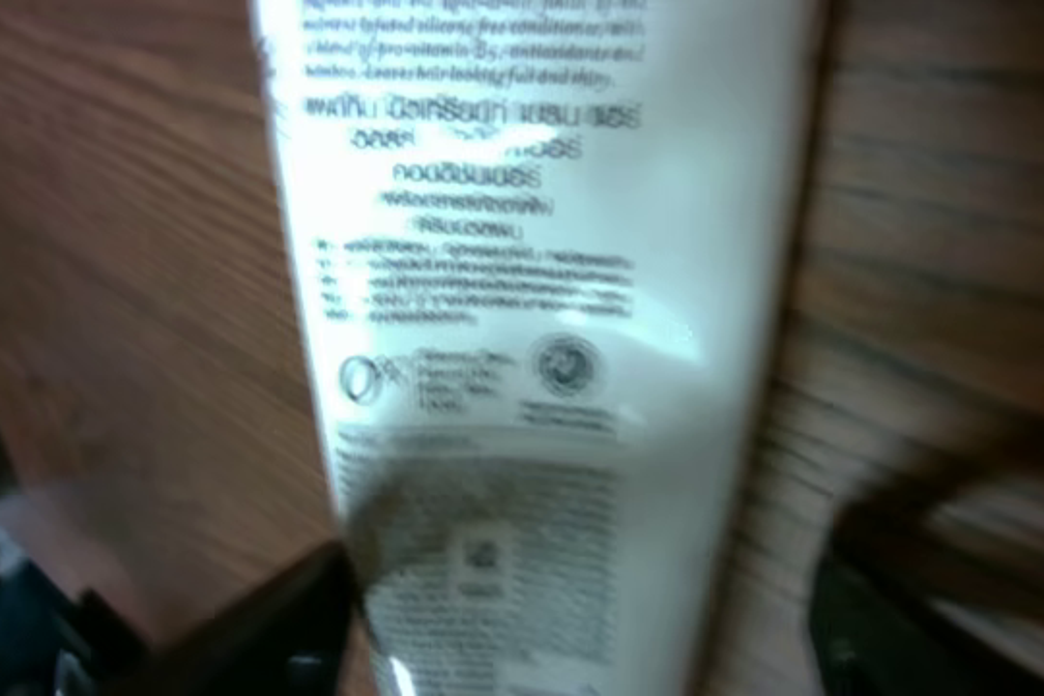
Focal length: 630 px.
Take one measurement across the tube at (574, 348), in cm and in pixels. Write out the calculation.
Actual size ≈ 5.9 cm
Edges: (308, 348), (766, 348)
Size in the image = 766 − 308 = 458 px
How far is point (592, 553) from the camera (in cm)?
8.6
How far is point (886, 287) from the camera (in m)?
0.08
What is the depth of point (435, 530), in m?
0.09
